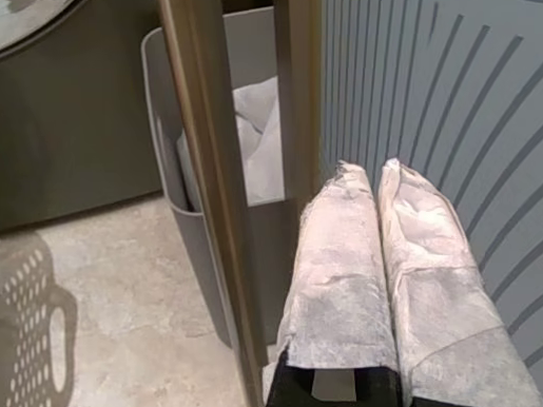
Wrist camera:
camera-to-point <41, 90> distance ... 0.765 metres
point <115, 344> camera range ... 0.834 metres
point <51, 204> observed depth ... 0.895 metres
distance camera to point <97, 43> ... 0.738 metres
